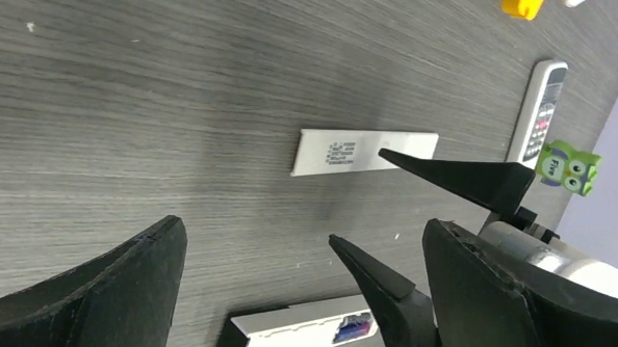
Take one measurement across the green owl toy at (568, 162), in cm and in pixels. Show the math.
Real size ~ 4.7 cm
Edge pixels: (561, 185), (574, 147)
Apparent size = sqrt((574 - 561)**2 + (185 - 147)**2) = 40 px
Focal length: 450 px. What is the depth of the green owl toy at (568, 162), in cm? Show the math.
Distance from the camera = focal length * real size / apparent size = 450 * 4.7 / 40 = 52.9 cm
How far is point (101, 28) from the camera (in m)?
0.169
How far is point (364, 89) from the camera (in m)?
0.287
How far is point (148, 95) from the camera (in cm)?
19.1
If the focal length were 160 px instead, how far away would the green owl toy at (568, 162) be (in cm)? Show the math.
Distance from the camera = focal length * real size / apparent size = 160 * 4.7 / 40 = 18.8 cm
